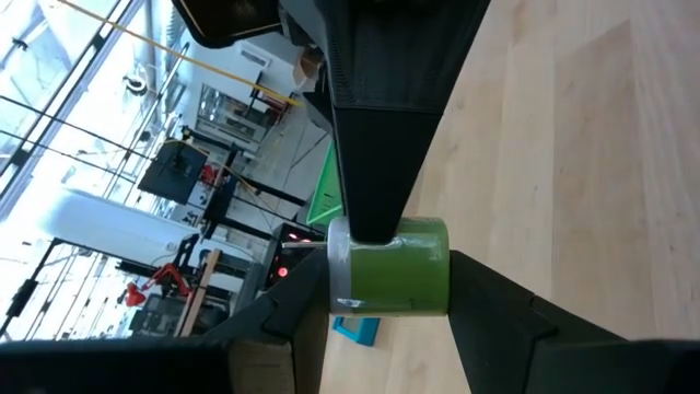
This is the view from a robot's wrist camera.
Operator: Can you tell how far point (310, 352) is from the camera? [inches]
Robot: About 3.1in from the camera.
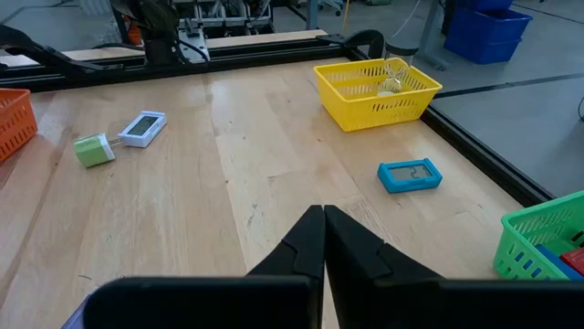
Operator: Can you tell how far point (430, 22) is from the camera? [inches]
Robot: About 99.1in from the camera.
